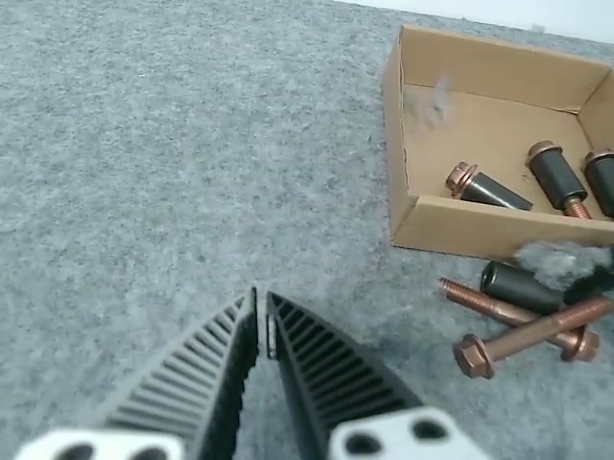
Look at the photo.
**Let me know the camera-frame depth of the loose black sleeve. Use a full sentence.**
In this image, the depth of the loose black sleeve is roughly 7.9 in.

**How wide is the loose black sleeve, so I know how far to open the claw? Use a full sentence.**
The real-world width of the loose black sleeve is close to 0.6 in.

